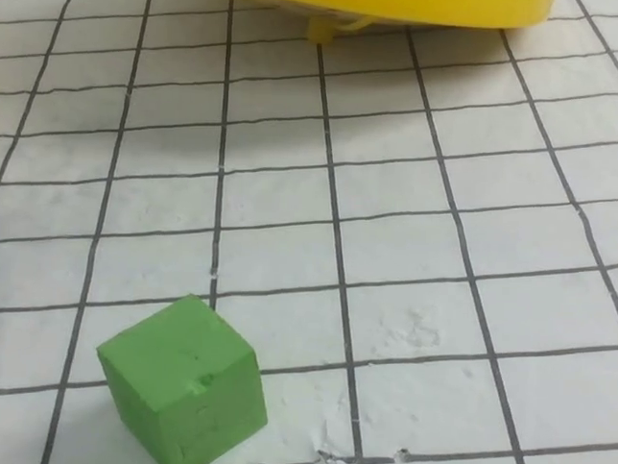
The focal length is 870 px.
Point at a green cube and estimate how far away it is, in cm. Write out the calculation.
Position in the image: (180, 365)
Edges: (144, 319), (230, 448)
Size in the image = √((230 − 144)² + (448 − 319)²) = 155 px
Real size ≈ 4.6 cm
Distance = focal length × real size / size in the image = 870 × 4.6 / 155 = 25.8 cm
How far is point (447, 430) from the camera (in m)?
0.268
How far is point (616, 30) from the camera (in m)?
0.449
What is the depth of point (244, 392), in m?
0.254
